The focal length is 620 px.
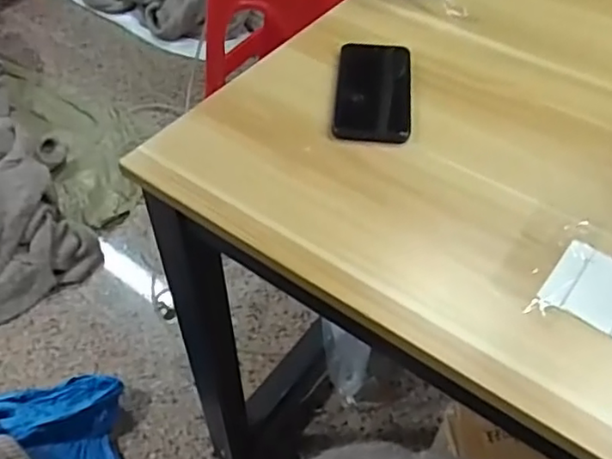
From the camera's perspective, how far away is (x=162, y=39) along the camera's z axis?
1.902m

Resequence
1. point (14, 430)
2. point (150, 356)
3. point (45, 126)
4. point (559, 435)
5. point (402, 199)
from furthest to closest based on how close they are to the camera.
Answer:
point (45, 126)
point (150, 356)
point (14, 430)
point (402, 199)
point (559, 435)

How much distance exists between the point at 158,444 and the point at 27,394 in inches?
10.73

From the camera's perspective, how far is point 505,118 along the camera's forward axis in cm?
65.3

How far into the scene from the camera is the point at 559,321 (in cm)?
48.7

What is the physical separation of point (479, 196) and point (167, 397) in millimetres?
815

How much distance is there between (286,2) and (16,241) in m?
0.767

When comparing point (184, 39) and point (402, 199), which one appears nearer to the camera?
point (402, 199)

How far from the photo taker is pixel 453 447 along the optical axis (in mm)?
866

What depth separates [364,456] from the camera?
0.532 m

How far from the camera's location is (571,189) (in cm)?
59.8

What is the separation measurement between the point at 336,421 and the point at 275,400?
130 mm

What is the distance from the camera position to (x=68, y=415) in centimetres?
109.6

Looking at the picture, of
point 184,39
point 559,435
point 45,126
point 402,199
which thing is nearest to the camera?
point 559,435

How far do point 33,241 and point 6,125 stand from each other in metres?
0.324

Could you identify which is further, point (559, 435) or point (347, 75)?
point (347, 75)

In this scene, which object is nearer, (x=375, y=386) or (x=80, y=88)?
(x=375, y=386)

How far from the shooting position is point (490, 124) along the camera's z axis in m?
0.648

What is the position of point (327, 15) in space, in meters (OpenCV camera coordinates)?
(0.025, -0.252, 0.742)

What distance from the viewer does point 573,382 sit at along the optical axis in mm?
455

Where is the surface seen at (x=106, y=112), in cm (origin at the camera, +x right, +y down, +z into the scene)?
(-54.4, -31.9, 168.1)

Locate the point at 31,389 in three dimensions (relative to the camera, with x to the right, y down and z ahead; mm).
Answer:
(-527, 307, 1169)

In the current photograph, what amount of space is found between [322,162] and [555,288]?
0.235m
